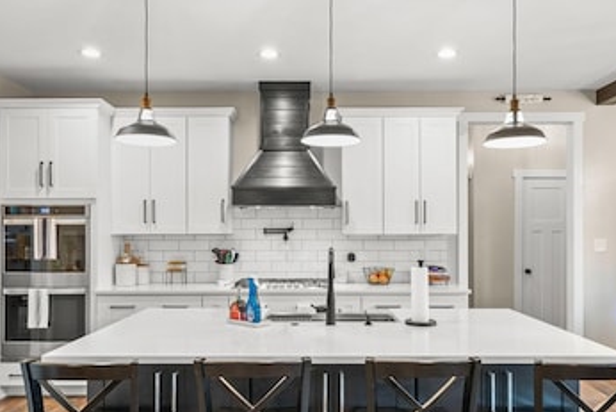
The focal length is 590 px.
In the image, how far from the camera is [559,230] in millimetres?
6892

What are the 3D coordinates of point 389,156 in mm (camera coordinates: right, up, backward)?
(723, 447, -5419)

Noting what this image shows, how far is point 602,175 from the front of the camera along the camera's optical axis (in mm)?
5787

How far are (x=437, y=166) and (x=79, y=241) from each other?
323cm

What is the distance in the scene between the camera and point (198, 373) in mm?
1955

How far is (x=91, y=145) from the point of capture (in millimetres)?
4903

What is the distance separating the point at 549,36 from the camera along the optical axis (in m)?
4.22

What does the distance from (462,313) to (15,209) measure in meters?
3.69

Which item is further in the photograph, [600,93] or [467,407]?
[600,93]

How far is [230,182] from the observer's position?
18.0ft

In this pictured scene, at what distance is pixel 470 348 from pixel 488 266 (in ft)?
14.6

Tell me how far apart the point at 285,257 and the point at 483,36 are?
8.52 ft

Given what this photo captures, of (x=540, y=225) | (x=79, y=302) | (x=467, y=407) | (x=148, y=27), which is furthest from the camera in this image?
(x=540, y=225)

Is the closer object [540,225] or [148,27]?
[148,27]

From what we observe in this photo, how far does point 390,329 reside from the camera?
2.93 metres

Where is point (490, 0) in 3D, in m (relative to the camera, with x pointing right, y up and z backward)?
(1.05, 1.19, -3.56)

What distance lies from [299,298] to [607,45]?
119 inches

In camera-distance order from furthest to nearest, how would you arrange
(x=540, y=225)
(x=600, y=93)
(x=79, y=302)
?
(x=540, y=225) > (x=600, y=93) > (x=79, y=302)

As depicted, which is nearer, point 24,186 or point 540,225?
point 24,186

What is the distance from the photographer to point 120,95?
561 cm

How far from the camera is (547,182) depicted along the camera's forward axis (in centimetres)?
693

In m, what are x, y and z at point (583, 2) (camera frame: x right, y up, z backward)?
(1.61, 1.19, -3.64)

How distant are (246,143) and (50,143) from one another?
1.77 metres
